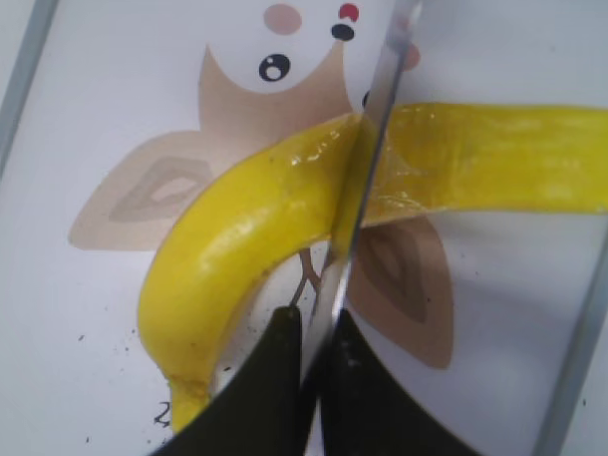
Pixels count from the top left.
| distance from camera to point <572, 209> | 12.9cm |
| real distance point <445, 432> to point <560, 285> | 10.6cm |
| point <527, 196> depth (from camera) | 12.6cm |
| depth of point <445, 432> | 7.1cm |
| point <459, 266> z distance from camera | 15.6cm |
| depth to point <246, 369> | 8.9cm |
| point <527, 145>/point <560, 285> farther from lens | point <560, 285> |
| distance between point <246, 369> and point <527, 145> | 8.9cm |
